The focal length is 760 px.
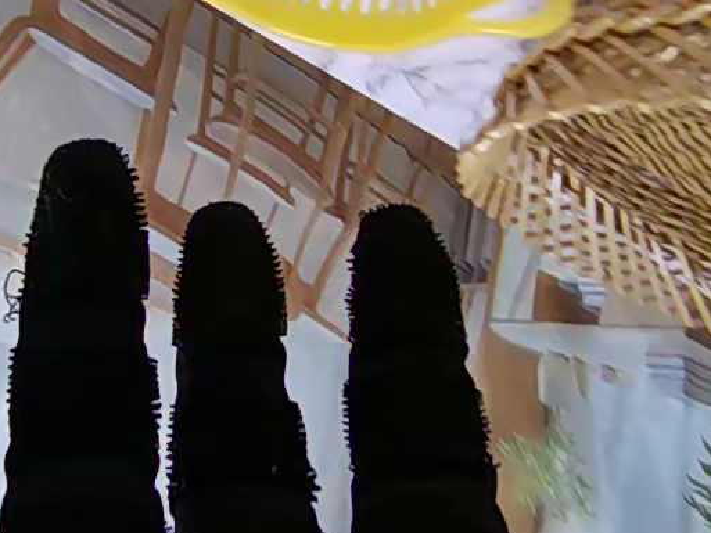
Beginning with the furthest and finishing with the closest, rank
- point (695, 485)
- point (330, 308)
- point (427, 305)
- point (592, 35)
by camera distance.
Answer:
point (695, 485) → point (330, 308) → point (592, 35) → point (427, 305)

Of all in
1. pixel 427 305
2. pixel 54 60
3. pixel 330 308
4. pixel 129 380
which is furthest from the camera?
pixel 330 308

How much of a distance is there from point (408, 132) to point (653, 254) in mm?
513

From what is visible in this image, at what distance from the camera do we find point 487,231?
1060mm

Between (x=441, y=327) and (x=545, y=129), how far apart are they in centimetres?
26.6

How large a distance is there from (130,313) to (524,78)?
9.05 inches

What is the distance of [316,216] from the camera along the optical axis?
2.627 feet

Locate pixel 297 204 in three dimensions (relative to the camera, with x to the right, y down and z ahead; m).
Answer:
(-0.062, -0.065, 0.782)

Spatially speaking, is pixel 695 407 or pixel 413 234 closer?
pixel 413 234

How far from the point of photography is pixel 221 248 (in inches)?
4.33

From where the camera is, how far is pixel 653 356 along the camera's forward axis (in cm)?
133.4

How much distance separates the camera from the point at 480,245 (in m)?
1.050

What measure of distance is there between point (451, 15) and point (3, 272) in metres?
0.463

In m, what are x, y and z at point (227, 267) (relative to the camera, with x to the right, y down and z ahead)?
(-0.019, 0.000, 0.108)

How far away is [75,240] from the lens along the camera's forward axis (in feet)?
0.315

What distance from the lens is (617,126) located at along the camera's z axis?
369 millimetres

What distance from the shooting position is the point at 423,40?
229mm

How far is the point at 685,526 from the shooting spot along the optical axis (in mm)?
1301

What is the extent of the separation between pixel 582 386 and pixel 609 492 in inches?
5.86

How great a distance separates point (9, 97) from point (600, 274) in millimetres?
450

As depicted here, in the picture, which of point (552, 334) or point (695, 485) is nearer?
point (552, 334)

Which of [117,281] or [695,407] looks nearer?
[117,281]

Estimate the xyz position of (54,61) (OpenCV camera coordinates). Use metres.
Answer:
(-0.252, -0.172, 0.595)
